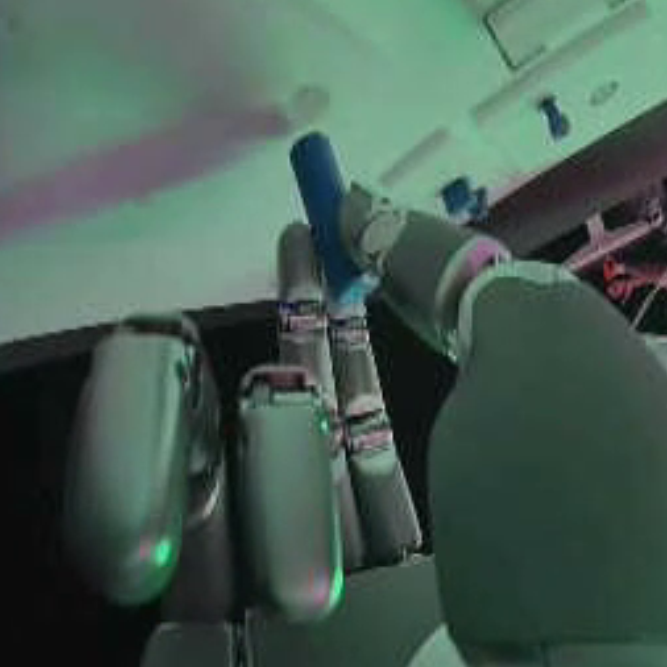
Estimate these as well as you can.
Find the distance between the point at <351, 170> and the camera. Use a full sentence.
From where the picture was taken, the point at <351, 170> is about 20.3 cm away.
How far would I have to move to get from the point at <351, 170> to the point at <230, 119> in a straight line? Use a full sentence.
The point at <351, 170> and the point at <230, 119> sit about 8.8 cm from each other.
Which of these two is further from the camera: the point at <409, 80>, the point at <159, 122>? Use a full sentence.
Checking the point at <409, 80> against the point at <159, 122>, the farther from the camera turns out to be the point at <409, 80>.
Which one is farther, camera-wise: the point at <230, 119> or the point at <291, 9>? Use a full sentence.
Given the point at <230, 119> and the point at <291, 9>, the farther one from the lens is the point at <230, 119>.
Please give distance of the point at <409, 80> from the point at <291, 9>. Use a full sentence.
The distance of the point at <409, 80> from the point at <291, 9> is about 6.9 cm.
